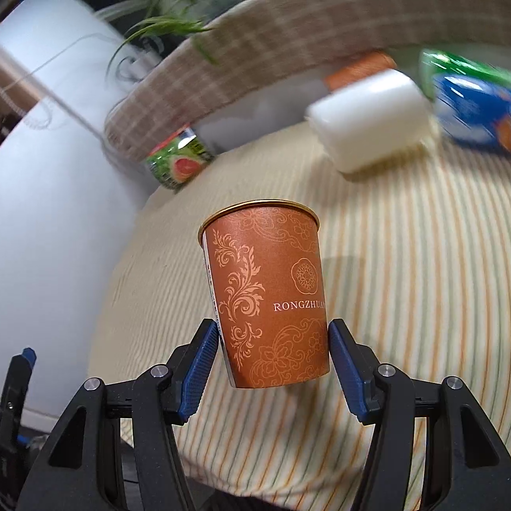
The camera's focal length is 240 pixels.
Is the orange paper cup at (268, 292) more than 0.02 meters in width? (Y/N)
Y.
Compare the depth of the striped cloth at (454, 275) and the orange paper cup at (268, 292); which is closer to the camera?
The orange paper cup.
